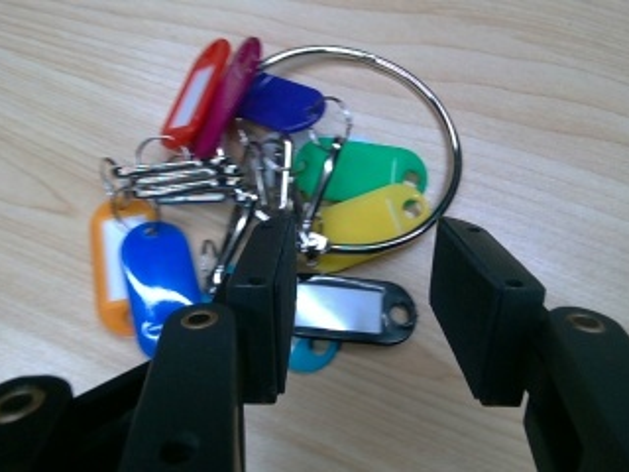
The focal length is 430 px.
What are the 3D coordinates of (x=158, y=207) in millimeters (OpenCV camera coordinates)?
(-53, -10, 148)

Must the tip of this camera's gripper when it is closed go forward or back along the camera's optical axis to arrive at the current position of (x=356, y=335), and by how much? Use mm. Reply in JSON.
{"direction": "forward", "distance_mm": 24}

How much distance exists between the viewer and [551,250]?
5.90 inches

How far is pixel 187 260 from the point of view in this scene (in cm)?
14.3

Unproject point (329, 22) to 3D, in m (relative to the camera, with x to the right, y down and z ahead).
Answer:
(0.006, -0.088, 0.176)

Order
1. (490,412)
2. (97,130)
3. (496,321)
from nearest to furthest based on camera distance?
(496,321) < (490,412) < (97,130)

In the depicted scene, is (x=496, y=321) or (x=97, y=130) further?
(x=97, y=130)

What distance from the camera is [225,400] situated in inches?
2.07

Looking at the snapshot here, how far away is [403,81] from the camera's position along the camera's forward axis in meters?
0.168

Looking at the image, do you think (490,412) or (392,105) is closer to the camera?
(490,412)

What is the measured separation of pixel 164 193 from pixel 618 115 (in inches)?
6.89

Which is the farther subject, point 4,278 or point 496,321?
point 4,278

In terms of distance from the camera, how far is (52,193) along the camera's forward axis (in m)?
0.155

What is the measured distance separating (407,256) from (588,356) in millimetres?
91

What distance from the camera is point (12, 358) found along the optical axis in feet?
0.460

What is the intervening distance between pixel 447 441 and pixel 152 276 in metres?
0.107

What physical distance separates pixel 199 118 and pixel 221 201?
0.029m

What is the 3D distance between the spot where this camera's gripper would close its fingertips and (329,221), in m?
0.034

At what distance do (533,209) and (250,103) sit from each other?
4.30 inches

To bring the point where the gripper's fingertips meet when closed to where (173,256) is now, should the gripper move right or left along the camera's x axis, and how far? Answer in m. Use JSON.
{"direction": "left", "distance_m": 0.059}

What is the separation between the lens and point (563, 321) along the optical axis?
67 millimetres

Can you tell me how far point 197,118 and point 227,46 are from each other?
3.3 cm

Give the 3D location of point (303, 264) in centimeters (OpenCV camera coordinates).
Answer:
(-0.3, 0.9, 14.2)

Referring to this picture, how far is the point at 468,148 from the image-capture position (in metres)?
0.161

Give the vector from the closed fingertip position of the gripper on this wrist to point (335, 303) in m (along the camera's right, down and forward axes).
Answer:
(-0.006, 0.015, 0.026)

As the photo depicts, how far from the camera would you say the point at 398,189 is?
14.8 cm

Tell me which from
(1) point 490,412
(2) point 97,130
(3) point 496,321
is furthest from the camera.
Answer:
(2) point 97,130
